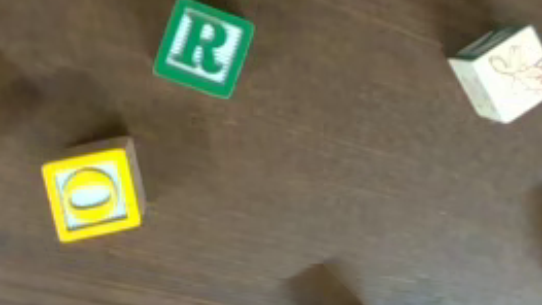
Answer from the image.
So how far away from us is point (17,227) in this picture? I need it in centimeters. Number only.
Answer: 28.3
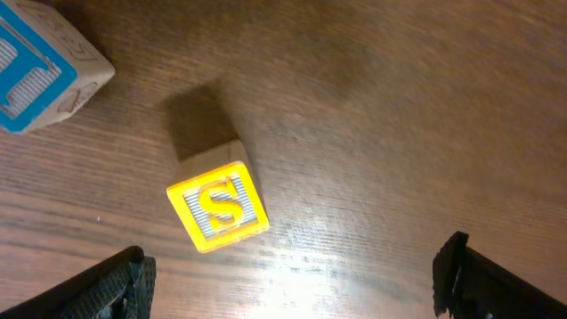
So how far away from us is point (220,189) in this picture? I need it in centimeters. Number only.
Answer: 11.2
